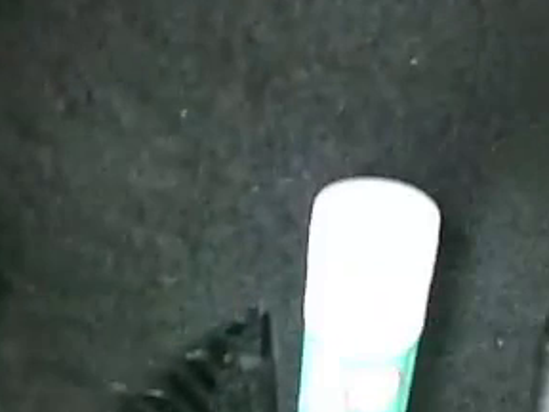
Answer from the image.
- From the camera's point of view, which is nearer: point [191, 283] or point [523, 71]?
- Point [523, 71].
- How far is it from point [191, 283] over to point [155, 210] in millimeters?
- 15 mm.
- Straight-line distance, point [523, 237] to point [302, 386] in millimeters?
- 46 mm.
